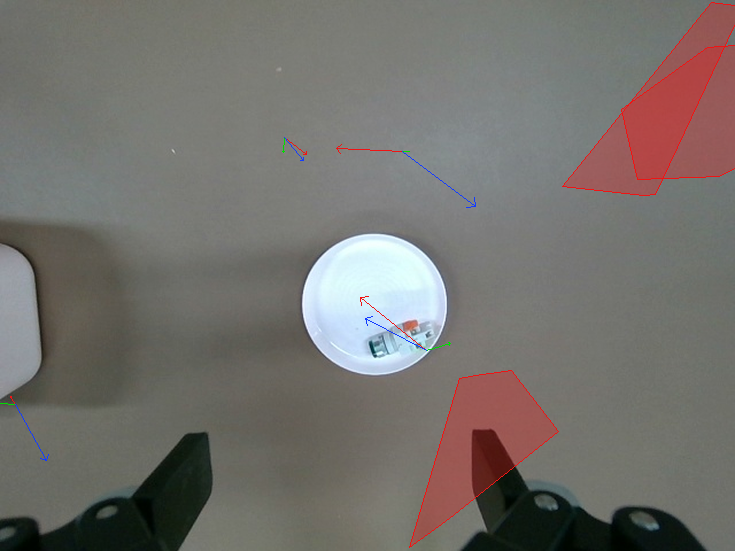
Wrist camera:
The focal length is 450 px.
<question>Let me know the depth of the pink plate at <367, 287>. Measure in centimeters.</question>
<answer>57.6 cm</answer>
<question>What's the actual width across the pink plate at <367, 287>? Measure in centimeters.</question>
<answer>18.6 cm</answer>
